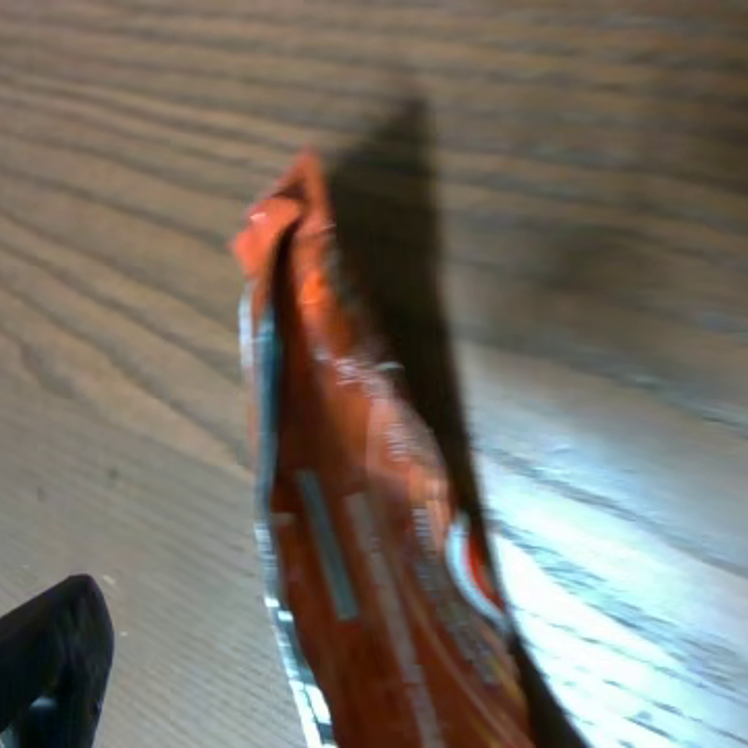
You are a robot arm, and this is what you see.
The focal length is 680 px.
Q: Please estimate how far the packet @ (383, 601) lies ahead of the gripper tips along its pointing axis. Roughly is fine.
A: About 0.04 m.
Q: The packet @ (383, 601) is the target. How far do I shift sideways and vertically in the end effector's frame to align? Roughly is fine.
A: 0.01 m left / 0.03 m down.
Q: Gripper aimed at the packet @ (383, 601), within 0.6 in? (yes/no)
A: no
